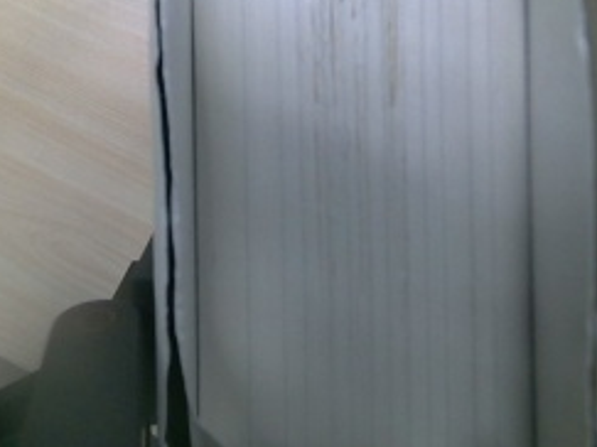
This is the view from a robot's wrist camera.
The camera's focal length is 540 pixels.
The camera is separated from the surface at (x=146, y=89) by 28.9 cm.
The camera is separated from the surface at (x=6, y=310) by 30.0 cm.
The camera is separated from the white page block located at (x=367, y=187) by 6.4 cm.
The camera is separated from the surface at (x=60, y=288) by 29.9 cm.
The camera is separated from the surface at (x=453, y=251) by 6.4 cm.
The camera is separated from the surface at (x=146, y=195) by 29.5 cm.
